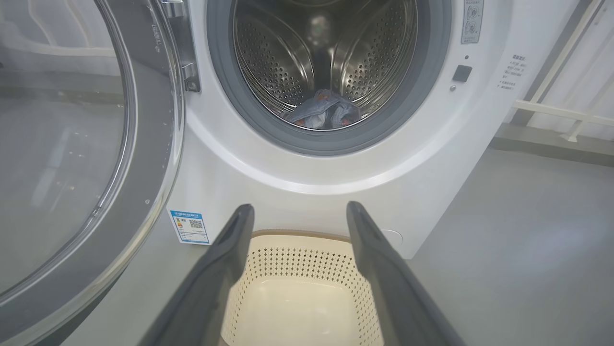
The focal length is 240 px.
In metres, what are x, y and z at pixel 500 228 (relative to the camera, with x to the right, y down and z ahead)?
(0.609, 0.188, 0.727)

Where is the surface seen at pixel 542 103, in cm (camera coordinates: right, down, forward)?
(132.5, -37.3, 127.0)

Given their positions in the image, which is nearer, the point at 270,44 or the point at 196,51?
the point at 196,51

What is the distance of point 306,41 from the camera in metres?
0.603

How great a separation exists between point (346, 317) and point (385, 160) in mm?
327

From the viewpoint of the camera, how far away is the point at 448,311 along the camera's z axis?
49.4 cm

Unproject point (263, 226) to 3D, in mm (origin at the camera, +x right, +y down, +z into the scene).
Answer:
(-93, 120, 485)

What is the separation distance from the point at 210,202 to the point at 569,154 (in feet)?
5.810

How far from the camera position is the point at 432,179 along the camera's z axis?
41.6cm

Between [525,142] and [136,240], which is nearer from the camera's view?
[136,240]

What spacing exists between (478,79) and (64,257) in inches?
19.34

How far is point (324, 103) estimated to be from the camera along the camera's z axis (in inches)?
19.80

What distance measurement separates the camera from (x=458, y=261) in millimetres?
605

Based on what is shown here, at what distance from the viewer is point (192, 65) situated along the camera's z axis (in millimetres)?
306

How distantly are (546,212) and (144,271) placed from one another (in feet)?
4.125

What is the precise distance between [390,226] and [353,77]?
0.395 meters

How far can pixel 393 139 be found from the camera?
0.388 m

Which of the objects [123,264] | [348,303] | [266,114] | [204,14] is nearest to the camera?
[123,264]

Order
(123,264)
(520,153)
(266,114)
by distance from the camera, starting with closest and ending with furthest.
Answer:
(123,264) < (266,114) < (520,153)

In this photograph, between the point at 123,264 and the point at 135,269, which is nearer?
the point at 123,264

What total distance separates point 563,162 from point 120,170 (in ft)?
5.985

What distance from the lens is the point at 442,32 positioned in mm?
292

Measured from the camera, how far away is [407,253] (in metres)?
0.551
